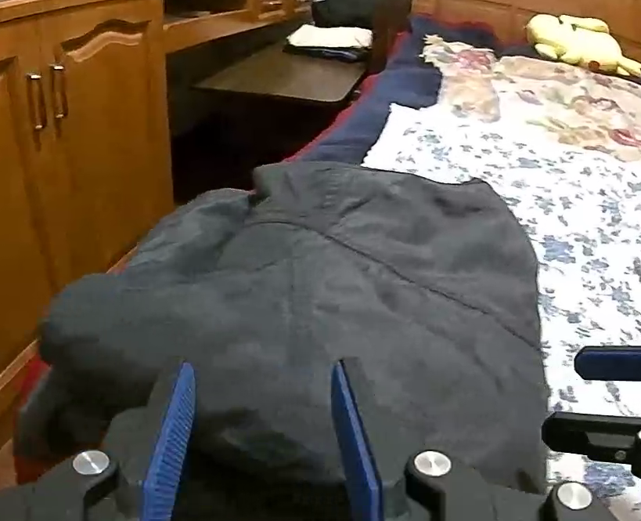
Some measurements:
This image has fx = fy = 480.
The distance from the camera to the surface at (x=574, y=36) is 144.1 centimetres.
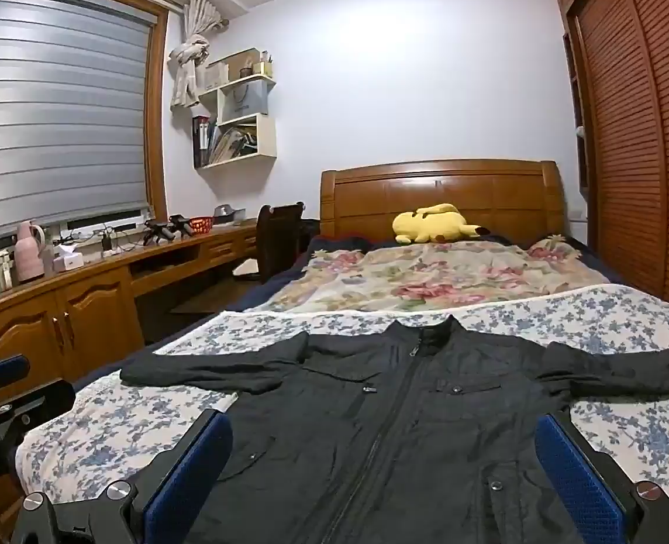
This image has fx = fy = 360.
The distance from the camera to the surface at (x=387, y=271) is 151.2 centimetres.
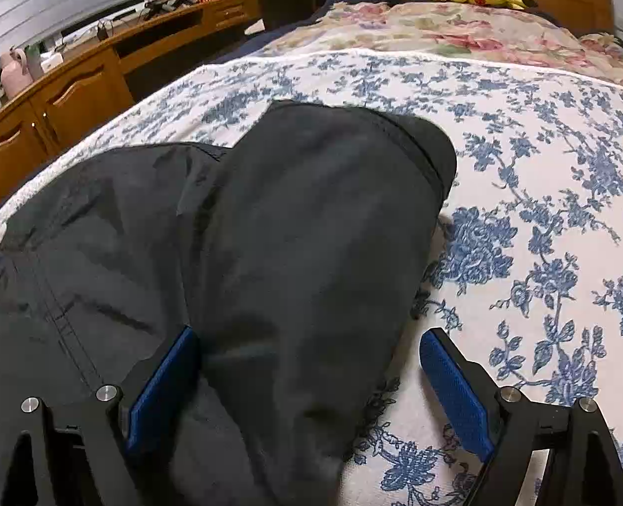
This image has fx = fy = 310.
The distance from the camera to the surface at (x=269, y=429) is 8.6 centimetres.
